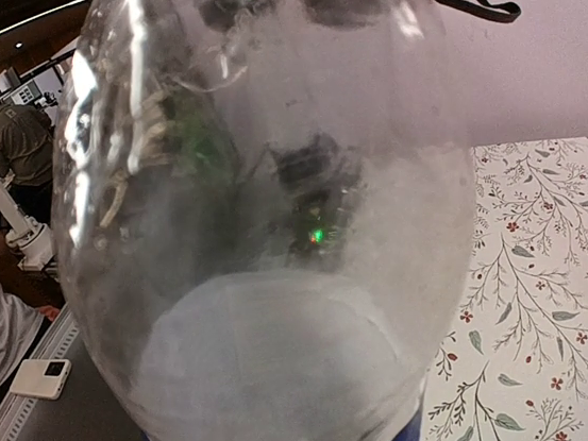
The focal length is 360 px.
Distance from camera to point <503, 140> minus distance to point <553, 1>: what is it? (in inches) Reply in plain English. With point <553, 1> set to zero depth, point <503, 140> sits at 7.9 inches.
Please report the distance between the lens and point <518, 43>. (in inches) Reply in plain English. In this image, the depth of point <518, 43> is roughly 20.3 inches.
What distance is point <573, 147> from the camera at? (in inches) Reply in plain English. From the look of it, point <573, 147> is 20.5 inches from the camera.
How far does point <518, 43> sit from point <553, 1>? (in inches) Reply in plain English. The distance separating point <553, 1> and point <518, 43> is roughly 4.3 inches.
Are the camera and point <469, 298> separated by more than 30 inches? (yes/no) no
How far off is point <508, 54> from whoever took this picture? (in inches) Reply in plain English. From the look of it, point <508, 54> is 21.1 inches from the camera.
